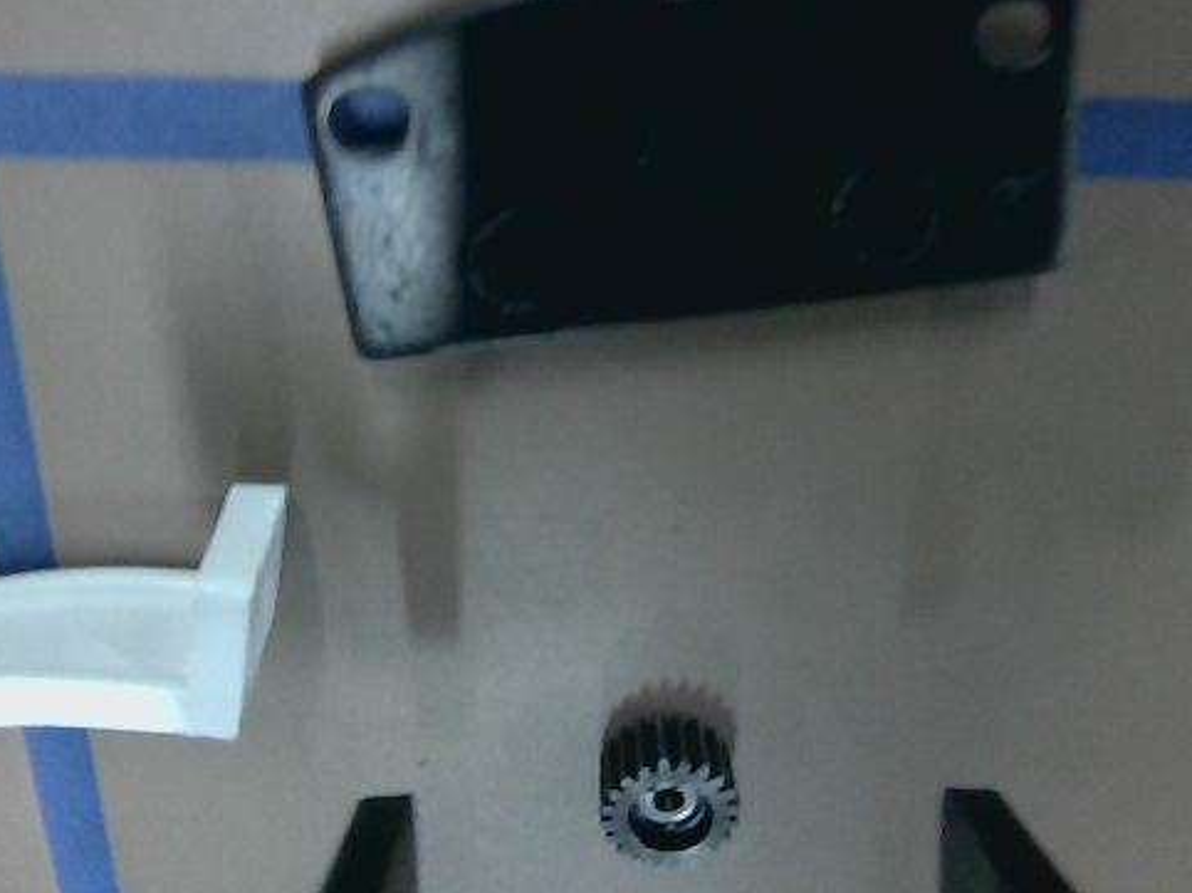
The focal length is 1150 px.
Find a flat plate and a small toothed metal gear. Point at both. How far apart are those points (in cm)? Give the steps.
Flat plate: at (691, 139), depth ~ 13.4 cm
Small toothed metal gear: at (671, 773), depth ~ 17.4 cm
Offset in the image plane ~ 8.6 cm
Depth offset = 17.4 - 13.4 = 4.0 cm
Distance = sqrt(offset in the image plane**2 + depth offset**2) = sqrt(8.6**2 + 4.0**2) = 9.5 cm
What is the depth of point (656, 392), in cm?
15.8
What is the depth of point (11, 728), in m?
0.177
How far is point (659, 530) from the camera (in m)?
0.166
